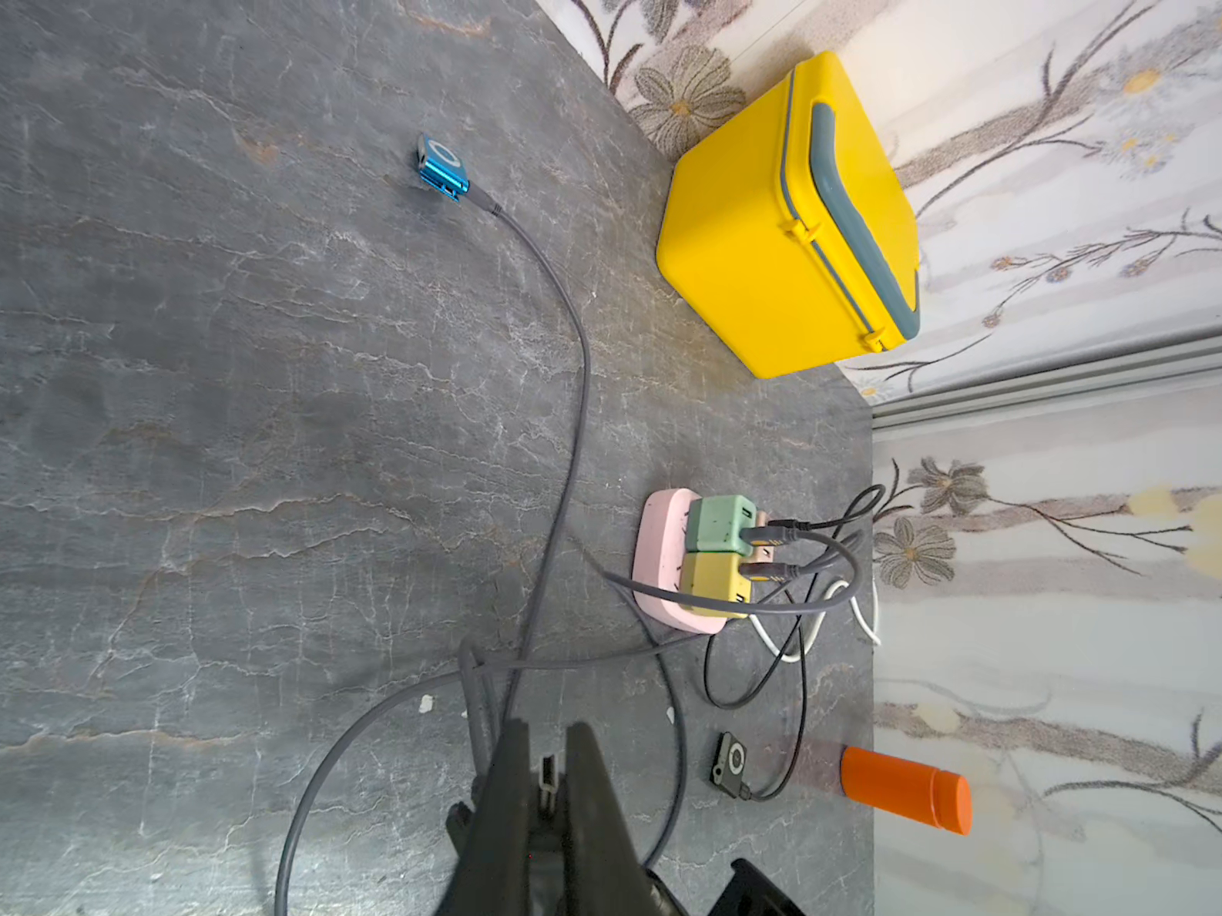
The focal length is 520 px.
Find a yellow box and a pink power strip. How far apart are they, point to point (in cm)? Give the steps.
Yellow box: pixel (790, 252), depth ≈ 42.0 cm
Pink power strip: pixel (666, 508), depth ≈ 40.8 cm
Gap across the image ≈ 22.0 cm
Depth gap = 42.0 − 40.8 = 1.2 cm
Distance = √(gap across the image² + depth gap²) = √(22.0² + 1.2²) = 22.0 cm
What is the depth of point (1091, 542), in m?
0.645
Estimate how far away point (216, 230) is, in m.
0.250
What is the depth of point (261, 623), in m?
0.241
